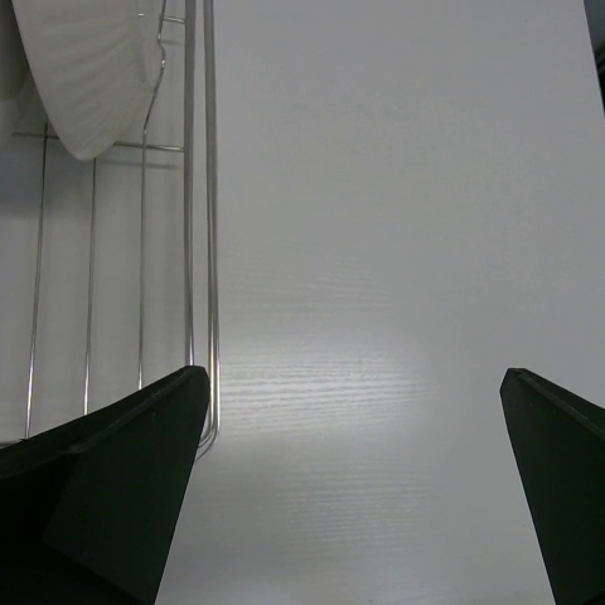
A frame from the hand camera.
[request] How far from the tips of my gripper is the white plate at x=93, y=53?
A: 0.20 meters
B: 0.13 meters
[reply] A
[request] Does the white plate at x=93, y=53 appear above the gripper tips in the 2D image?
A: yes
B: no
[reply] A
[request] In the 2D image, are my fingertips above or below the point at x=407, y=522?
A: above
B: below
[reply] A
